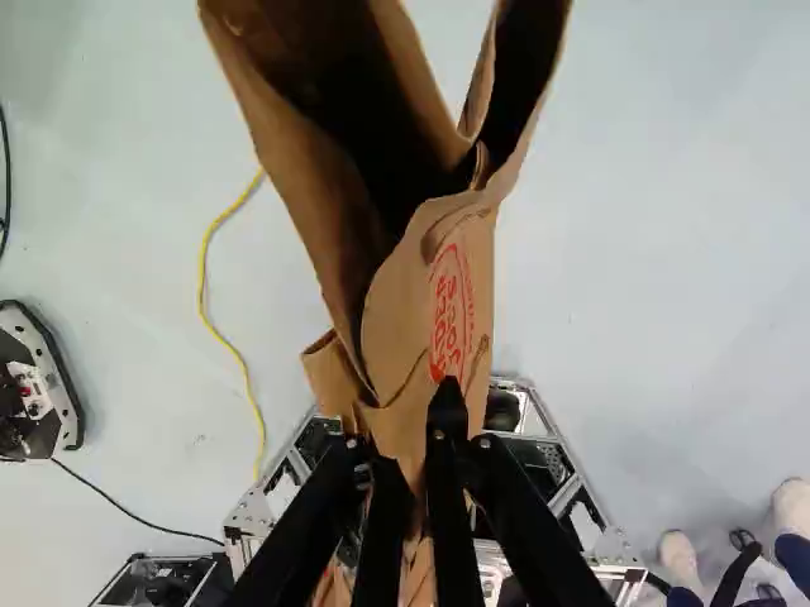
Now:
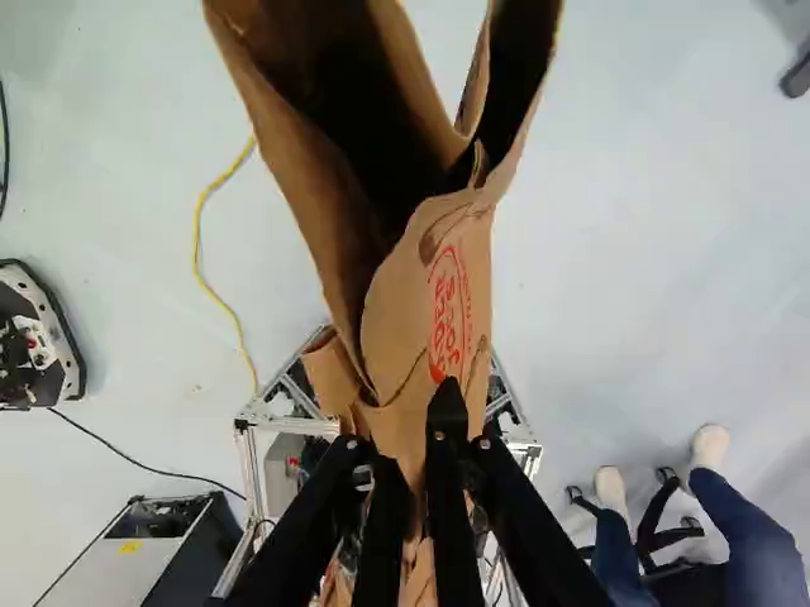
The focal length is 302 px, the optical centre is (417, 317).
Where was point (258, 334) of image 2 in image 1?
[268, 380]
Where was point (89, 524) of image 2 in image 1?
[89, 579]
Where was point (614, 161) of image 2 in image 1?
[677, 176]
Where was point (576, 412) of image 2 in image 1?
[637, 469]
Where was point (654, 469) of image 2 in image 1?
[728, 532]
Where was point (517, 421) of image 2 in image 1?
[599, 521]
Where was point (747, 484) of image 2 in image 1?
out of view
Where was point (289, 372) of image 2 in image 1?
[297, 443]
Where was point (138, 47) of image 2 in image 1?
[142, 74]
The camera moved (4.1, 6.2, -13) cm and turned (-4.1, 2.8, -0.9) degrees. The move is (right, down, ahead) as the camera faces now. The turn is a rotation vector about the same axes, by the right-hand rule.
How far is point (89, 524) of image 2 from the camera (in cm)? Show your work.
Match in image 1: (89, 579)
Lens distortion: too large to triangulate
Depth ≈ 145.7 cm
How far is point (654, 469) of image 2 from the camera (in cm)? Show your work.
Match in image 1: (728, 532)
Lens distortion: too large to triangulate
Depth ≈ 124.7 cm
